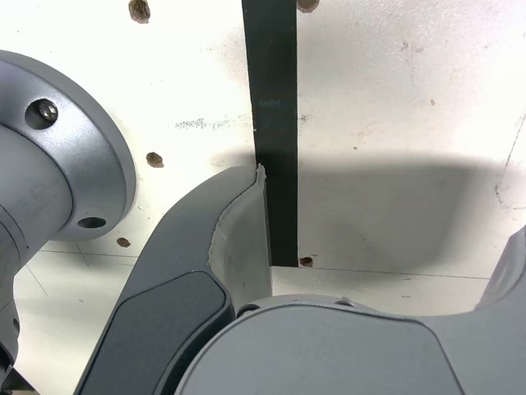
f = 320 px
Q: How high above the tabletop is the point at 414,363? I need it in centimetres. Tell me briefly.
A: Relative to the tabletop, the height of the point at 414,363 is 10.6 centimetres.
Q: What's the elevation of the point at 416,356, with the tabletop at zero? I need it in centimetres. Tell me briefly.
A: The point at 416,356 is 10.5 centimetres above the tabletop.
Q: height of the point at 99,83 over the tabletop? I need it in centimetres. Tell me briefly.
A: Relative to the tabletop, the height of the point at 99,83 is 0.0 centimetres.
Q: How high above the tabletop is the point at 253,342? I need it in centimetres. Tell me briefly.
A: Relative to the tabletop, the height of the point at 253,342 is 10.4 centimetres.
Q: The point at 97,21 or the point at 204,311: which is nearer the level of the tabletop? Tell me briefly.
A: Of the point at 97,21 and the point at 204,311, the point at 97,21 is lower.
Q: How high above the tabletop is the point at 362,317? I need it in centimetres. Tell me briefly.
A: Relative to the tabletop, the height of the point at 362,317 is 9.8 centimetres.
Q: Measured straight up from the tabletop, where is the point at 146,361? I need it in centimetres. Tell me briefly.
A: Measured up from the tabletop, the point at 146,361 is at 10.7 centimetres.
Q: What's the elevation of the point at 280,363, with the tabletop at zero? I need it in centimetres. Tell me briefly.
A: Measured up from the tabletop, the point at 280,363 is at 10.8 centimetres.
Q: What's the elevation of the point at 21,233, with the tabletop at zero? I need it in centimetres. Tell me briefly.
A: Measured up from the tabletop, the point at 21,233 is at 5.3 centimetres.
